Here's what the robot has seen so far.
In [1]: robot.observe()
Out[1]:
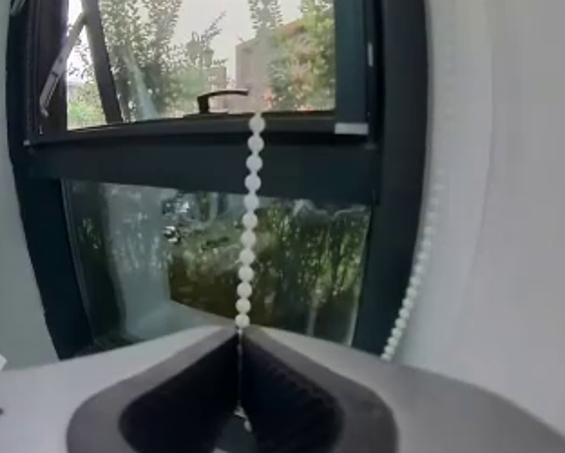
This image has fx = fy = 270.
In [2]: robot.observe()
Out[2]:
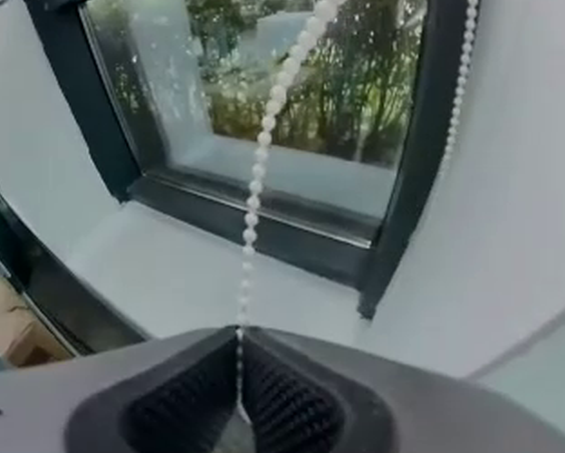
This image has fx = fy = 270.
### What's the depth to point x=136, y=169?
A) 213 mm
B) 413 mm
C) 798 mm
C

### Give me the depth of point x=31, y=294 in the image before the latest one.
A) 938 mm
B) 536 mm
B

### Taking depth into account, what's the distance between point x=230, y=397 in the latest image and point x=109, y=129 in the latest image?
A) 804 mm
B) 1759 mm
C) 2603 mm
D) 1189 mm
A

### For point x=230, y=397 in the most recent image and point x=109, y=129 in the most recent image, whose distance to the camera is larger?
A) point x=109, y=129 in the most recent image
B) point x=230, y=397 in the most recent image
A

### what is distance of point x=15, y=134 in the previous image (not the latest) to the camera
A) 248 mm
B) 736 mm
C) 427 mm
C

